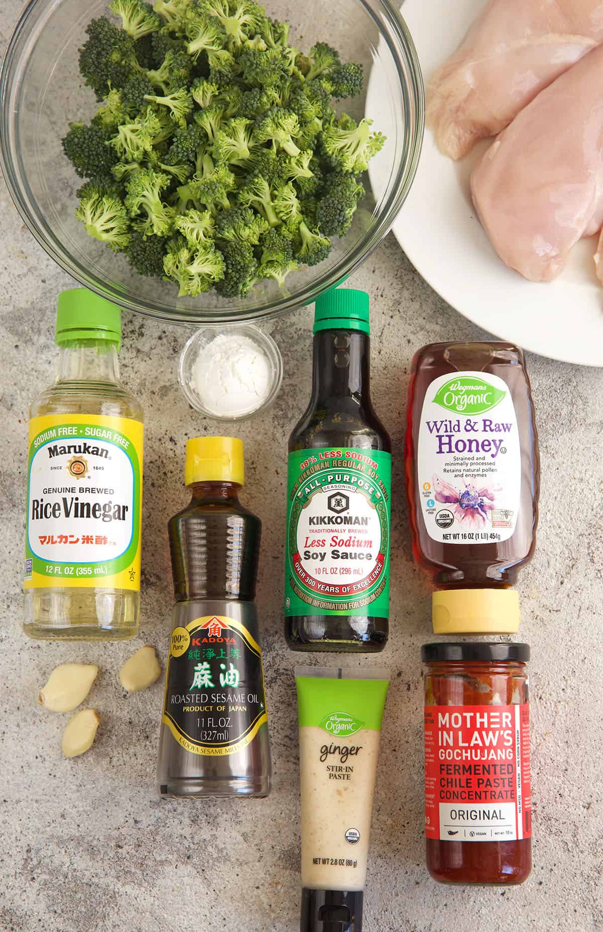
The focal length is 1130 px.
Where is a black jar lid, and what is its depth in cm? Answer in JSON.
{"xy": [475, 651], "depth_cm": 58.9}
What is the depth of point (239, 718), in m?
0.602
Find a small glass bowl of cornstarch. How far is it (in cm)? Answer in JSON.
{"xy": [230, 371], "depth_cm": 64.1}
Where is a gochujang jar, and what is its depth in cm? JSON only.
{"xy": [477, 763], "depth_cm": 58.3}
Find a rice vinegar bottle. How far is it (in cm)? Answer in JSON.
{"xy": [85, 484], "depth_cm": 60.5}
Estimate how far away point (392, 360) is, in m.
0.680
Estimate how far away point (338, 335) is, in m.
0.626
